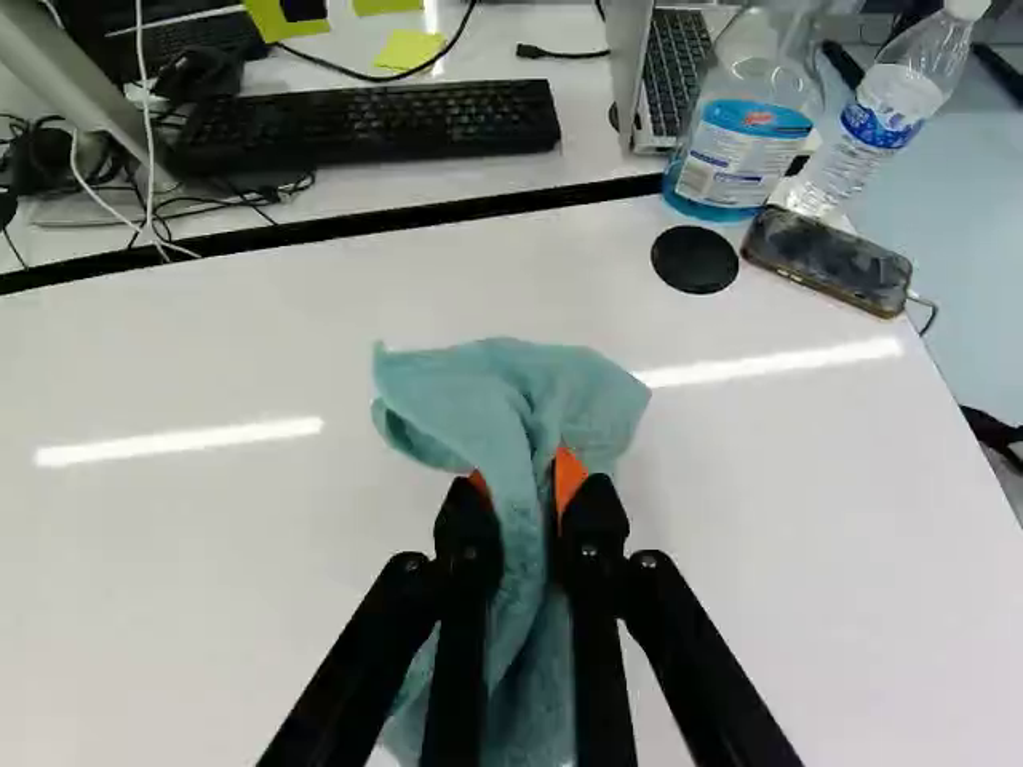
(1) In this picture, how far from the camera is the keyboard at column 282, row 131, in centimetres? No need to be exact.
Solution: 42 cm
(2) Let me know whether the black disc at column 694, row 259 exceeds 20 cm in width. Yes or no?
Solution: no
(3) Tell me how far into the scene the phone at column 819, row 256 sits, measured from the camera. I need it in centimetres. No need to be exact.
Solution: 39 cm
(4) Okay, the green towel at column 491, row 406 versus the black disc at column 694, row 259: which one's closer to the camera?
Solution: the green towel
